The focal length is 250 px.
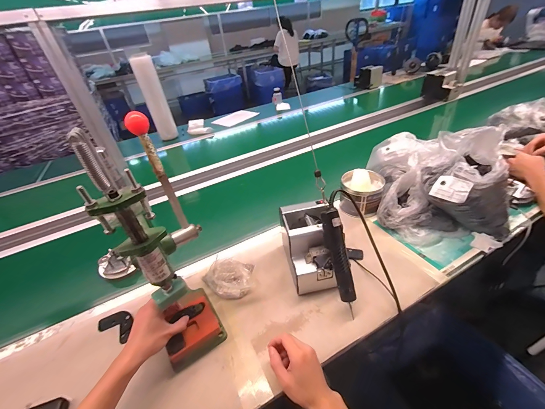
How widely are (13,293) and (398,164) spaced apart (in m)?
1.458

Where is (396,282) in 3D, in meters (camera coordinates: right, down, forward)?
(0.301, 0.190, 0.604)

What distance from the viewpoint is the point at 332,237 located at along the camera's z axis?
527 mm

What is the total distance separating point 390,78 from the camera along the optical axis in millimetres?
1973

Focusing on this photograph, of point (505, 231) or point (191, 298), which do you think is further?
point (505, 231)

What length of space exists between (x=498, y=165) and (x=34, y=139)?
2.522 meters

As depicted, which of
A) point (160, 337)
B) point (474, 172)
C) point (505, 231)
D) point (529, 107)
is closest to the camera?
point (160, 337)

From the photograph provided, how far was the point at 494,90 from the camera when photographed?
182.5 centimetres

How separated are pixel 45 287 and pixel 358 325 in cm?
116.0

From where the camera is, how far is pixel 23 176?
1323 mm

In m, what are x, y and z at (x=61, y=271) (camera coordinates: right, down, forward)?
(-0.824, 0.263, 0.969)

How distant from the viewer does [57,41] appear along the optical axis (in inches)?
27.31

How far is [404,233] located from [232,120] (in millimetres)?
1515

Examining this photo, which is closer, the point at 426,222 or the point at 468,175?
the point at 468,175

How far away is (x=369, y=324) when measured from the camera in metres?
0.519

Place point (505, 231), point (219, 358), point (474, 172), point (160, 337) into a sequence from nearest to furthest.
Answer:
point (160, 337) → point (219, 358) → point (474, 172) → point (505, 231)

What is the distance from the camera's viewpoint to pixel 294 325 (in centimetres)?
53.4

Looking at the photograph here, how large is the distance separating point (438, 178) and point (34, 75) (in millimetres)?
2618

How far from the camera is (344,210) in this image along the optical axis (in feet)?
2.617

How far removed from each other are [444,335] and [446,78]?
1.404 metres

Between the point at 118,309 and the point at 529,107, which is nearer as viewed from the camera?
the point at 118,309

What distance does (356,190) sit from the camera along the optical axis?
768 millimetres

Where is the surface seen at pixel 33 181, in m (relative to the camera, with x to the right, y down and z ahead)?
(-1.256, -0.121, 1.305)
